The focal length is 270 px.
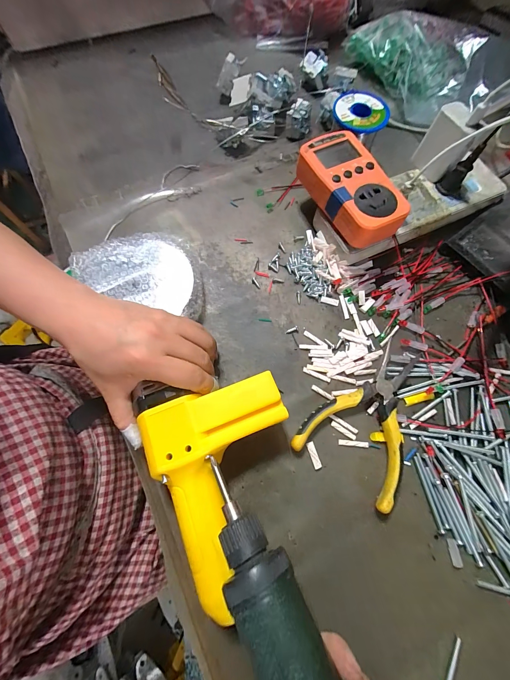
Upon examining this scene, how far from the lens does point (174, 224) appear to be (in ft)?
1.075

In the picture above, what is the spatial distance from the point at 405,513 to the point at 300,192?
1.216 ft

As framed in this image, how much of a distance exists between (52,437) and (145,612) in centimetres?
91.1

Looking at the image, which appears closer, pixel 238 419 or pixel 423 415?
pixel 238 419

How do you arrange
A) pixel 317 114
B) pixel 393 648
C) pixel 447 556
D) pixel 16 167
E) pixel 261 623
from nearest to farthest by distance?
pixel 261 623, pixel 393 648, pixel 447 556, pixel 317 114, pixel 16 167

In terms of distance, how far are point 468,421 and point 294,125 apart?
41.1cm

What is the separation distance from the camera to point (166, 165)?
35.5 centimetres

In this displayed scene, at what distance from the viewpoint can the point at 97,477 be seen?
0.932 feet

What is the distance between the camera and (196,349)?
22.8cm

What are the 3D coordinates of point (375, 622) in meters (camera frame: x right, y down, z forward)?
(0.097, 0.226, 0.215)

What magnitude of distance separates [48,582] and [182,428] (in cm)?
17.4

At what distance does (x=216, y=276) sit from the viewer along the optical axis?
306 mm

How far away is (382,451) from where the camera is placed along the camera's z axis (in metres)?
0.253

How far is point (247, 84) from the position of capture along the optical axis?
14.04 inches

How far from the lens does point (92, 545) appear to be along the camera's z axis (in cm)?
26.8

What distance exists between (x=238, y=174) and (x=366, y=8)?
1.284 feet

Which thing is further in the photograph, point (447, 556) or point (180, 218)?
point (180, 218)

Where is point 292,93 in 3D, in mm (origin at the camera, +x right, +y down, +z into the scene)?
(53, -352, 382)

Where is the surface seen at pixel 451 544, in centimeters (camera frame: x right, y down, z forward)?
(16.9, 17.6, 23.1)

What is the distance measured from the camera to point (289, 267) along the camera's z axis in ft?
1.012

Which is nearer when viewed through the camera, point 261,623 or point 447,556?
point 261,623

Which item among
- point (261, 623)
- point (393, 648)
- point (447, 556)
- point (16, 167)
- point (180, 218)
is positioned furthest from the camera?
point (16, 167)

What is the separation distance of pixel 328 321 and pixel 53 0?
57.9 centimetres
